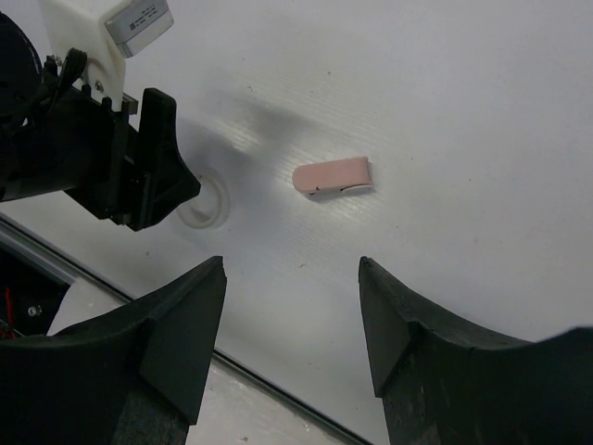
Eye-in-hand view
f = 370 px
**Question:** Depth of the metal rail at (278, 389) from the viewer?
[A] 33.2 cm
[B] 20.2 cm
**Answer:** [A] 33.2 cm

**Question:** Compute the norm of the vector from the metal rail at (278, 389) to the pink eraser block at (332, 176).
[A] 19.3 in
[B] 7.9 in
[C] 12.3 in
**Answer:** [B] 7.9 in

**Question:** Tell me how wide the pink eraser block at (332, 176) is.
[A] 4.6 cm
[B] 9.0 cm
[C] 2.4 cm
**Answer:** [C] 2.4 cm

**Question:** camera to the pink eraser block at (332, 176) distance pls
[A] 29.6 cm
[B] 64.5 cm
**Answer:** [A] 29.6 cm

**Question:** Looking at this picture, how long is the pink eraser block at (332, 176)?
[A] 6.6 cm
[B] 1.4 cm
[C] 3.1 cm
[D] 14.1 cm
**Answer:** [A] 6.6 cm

